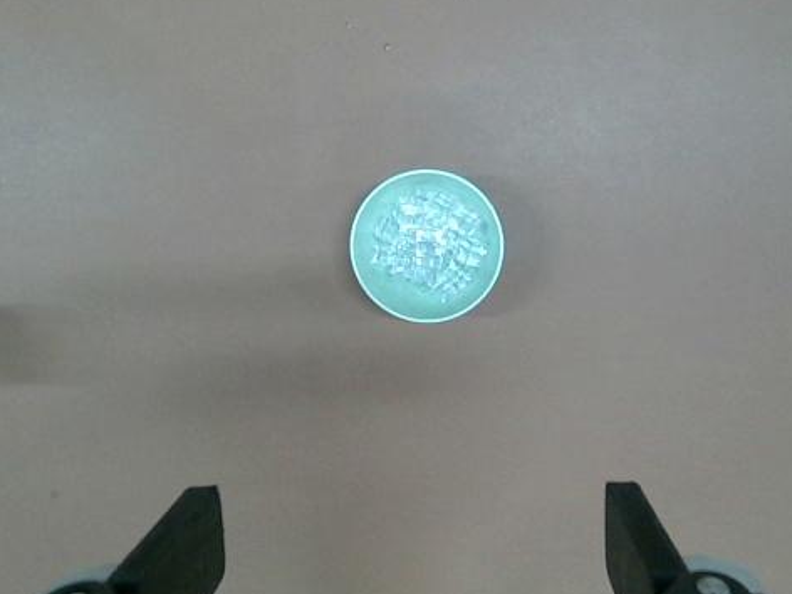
(1) The green bowl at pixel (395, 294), left or right of the fingertips, and how much in m? Reply in plain English.
Solution: 0.042 metres left.
